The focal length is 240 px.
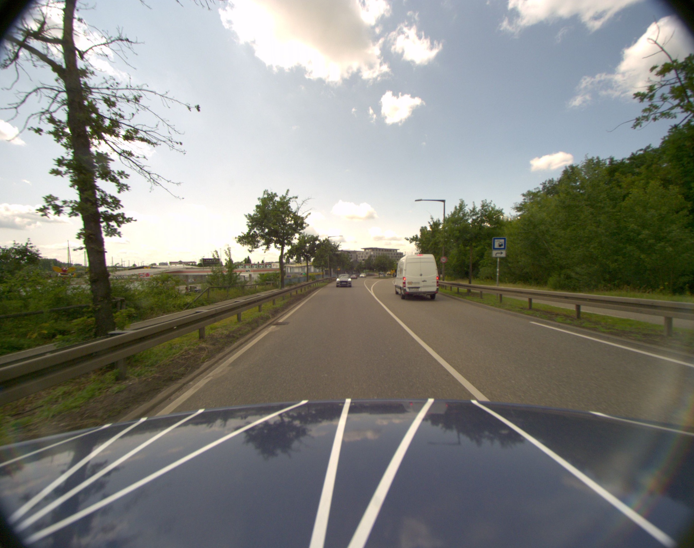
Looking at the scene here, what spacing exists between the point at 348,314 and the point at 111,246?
7.61m

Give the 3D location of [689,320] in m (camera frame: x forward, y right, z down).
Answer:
(4.28, 6.07, 0.83)

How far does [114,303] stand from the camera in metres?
7.44

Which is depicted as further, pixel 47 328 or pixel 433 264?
pixel 433 264

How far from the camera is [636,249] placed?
1177 centimetres

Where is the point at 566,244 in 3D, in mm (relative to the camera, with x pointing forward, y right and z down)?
(13526, 12189, -1614)

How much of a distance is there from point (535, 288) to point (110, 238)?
20.6 metres

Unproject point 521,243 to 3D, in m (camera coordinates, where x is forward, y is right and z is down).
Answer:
(18.48, 13.19, -2.26)

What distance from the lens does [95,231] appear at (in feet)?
12.9

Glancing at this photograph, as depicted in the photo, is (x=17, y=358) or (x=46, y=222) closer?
(x=46, y=222)

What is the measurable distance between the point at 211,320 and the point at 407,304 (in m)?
9.94

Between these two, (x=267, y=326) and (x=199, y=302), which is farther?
(x=199, y=302)

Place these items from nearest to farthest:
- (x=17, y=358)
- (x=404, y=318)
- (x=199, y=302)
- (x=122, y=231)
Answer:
(x=122, y=231)
(x=17, y=358)
(x=404, y=318)
(x=199, y=302)

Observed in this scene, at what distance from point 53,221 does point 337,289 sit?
22.2 m

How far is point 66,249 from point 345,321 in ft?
22.1

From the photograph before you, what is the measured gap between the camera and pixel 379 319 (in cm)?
890

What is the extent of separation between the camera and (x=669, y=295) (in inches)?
423

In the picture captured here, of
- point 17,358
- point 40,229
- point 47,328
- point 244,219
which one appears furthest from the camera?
point 244,219

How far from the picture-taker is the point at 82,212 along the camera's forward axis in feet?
12.1

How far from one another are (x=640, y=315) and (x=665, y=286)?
8861mm

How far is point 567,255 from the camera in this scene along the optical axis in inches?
545

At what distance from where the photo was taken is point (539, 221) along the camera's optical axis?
688 inches

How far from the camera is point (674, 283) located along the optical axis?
1092cm
